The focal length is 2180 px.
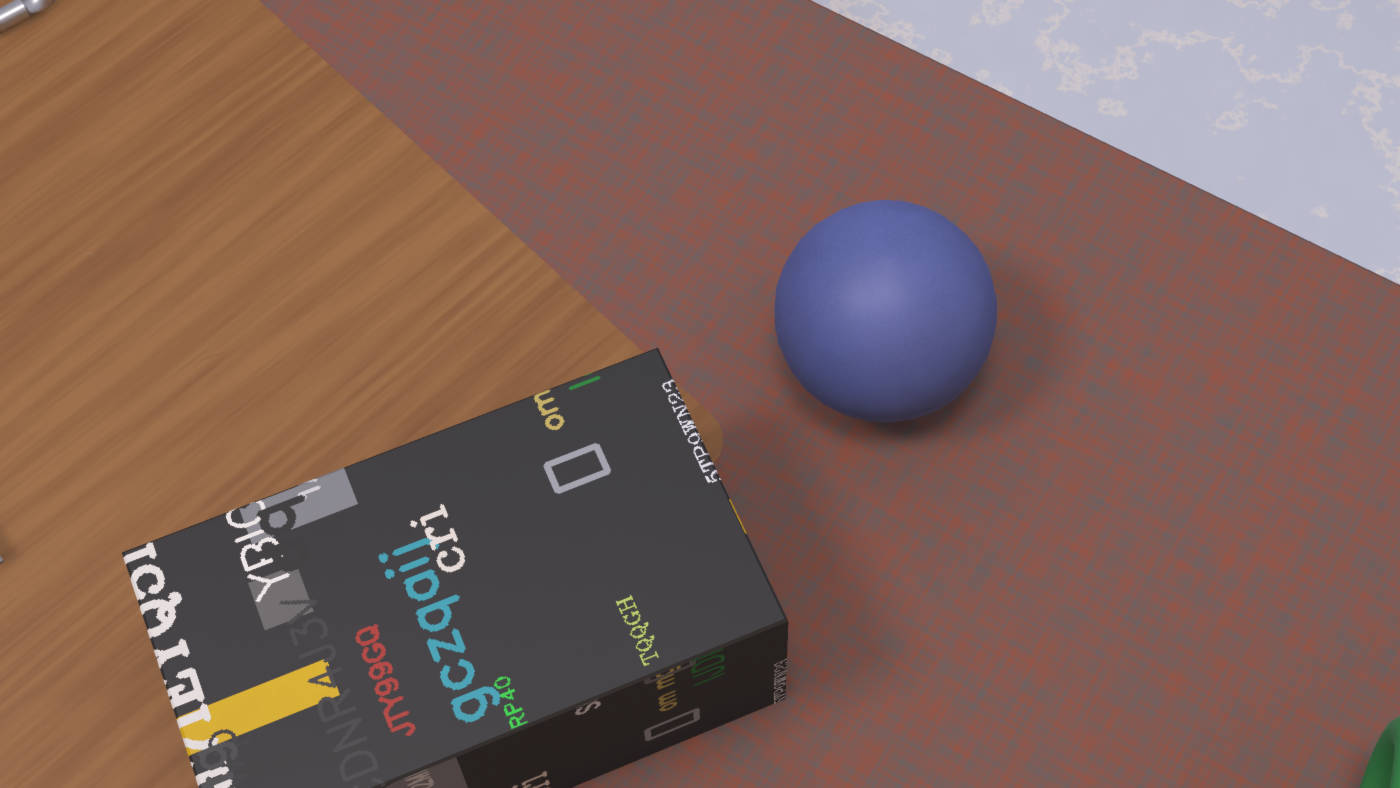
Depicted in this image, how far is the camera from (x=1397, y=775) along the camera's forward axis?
551 mm

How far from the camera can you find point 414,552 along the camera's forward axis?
590 millimetres

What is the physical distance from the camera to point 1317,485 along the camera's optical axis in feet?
2.17

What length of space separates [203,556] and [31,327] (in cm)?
14.8

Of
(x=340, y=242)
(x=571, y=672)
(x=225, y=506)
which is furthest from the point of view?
(x=340, y=242)

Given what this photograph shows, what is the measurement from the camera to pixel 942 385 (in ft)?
2.08

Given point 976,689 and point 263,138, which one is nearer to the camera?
point 976,689

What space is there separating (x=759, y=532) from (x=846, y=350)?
0.07 meters

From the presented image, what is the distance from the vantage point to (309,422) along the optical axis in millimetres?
679

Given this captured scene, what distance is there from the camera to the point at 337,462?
672 millimetres

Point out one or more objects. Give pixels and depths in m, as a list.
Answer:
- box (472,604): 0.582 m

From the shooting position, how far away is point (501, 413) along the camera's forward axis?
608 millimetres

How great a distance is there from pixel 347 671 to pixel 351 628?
0.040ft

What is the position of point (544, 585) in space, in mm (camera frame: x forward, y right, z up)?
(584, -42, -51)

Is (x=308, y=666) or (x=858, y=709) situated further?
(x=858, y=709)

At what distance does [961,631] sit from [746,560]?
0.09 meters

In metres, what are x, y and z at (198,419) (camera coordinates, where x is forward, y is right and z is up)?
(0.680, -0.156, -0.008)

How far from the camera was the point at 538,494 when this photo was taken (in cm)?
59.7
